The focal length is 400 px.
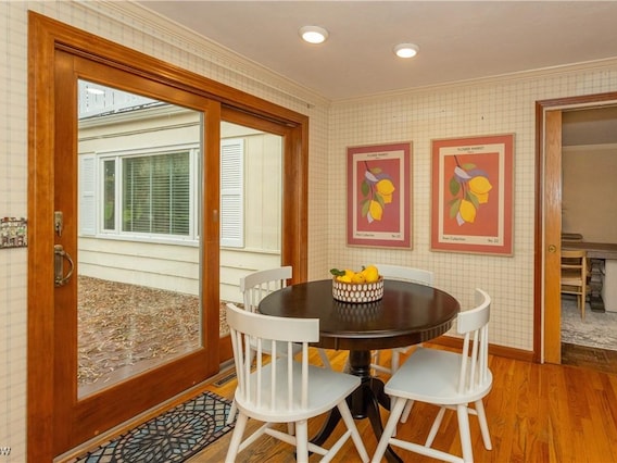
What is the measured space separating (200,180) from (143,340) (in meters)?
1.13

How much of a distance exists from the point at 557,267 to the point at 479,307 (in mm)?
1912

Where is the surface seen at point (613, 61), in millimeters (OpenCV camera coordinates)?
(2186, -1221, 2931)

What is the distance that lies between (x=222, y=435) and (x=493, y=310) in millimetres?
2460

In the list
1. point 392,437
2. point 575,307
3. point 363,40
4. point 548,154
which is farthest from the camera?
point 575,307

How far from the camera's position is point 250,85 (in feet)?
10.2

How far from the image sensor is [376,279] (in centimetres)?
219

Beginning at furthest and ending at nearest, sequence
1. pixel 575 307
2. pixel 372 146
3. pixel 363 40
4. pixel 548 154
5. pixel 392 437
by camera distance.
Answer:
pixel 575 307, pixel 372 146, pixel 548 154, pixel 363 40, pixel 392 437

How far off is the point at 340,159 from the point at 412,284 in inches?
73.8

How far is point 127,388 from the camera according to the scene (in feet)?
7.57

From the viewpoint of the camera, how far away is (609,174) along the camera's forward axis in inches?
250

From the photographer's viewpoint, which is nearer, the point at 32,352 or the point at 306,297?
the point at 32,352

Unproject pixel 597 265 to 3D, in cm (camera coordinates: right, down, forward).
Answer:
(383, 45, 541)

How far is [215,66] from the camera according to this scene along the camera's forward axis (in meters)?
2.77

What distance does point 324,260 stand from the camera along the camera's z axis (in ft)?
13.8

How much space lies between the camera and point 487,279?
3480mm

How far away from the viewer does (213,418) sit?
93.2 inches

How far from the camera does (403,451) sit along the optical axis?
6.93 feet

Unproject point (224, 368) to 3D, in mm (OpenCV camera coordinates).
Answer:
(-649, 1056, 3054)

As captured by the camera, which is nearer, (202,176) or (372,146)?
(202,176)

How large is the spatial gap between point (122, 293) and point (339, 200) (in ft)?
7.83

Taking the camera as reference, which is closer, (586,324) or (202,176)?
(202,176)

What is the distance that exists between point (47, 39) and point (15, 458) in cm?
193
